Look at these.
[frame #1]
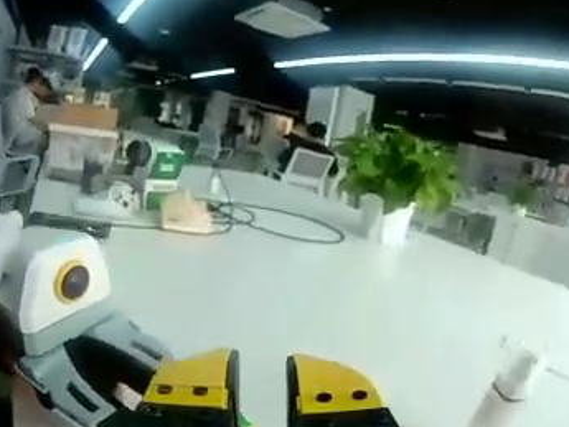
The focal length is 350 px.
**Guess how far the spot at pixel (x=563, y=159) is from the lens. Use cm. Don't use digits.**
Three hundred seventy-seven centimetres.

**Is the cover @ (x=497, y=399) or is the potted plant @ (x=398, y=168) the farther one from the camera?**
The potted plant.

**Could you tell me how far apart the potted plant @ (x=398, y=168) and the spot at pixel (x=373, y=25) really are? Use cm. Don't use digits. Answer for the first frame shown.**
Three hundred thirty-seven centimetres.

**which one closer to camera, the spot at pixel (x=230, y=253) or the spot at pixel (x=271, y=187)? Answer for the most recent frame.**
The spot at pixel (x=230, y=253).

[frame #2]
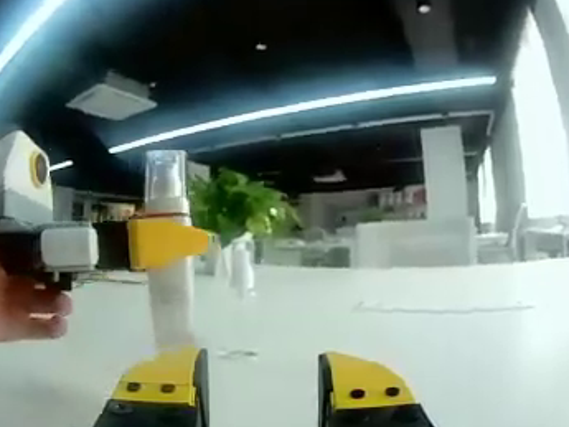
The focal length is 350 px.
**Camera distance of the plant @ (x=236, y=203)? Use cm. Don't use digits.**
Ninety-five centimetres.

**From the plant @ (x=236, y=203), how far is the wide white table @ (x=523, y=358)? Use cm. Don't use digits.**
Eighty centimetres.

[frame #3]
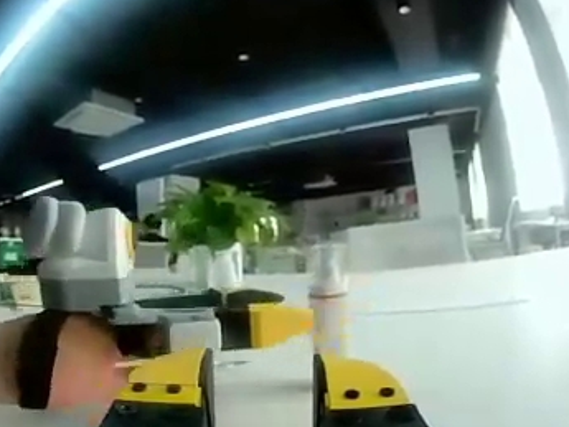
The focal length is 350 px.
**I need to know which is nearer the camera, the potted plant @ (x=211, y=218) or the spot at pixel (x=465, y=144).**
The potted plant @ (x=211, y=218).

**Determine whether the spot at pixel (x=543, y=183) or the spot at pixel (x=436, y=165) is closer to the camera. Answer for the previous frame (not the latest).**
The spot at pixel (x=543, y=183).

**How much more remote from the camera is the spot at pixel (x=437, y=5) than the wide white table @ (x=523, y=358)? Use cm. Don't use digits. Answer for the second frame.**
Two hundred ten centimetres.

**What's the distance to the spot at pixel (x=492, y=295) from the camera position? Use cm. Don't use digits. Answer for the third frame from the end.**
Sixty-six centimetres.

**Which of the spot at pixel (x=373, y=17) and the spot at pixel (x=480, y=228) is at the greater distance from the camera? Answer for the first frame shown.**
The spot at pixel (x=373, y=17).

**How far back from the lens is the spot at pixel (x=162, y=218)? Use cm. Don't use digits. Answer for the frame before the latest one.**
Twenty centimetres.

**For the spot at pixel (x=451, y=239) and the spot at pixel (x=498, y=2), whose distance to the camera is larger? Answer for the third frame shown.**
The spot at pixel (x=498, y=2).

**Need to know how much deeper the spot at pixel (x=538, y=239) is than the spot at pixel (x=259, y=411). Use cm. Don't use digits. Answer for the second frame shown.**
One hundred sixty-three centimetres.

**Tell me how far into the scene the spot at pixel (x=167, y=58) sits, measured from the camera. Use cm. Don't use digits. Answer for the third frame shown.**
Two hundred ninety-four centimetres.

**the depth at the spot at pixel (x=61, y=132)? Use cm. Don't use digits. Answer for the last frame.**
Three hundred eighty-six centimetres.

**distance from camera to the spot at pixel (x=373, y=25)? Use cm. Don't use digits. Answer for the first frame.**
Three hundred forty-seven centimetres.

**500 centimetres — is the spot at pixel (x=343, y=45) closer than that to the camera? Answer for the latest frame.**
Yep.

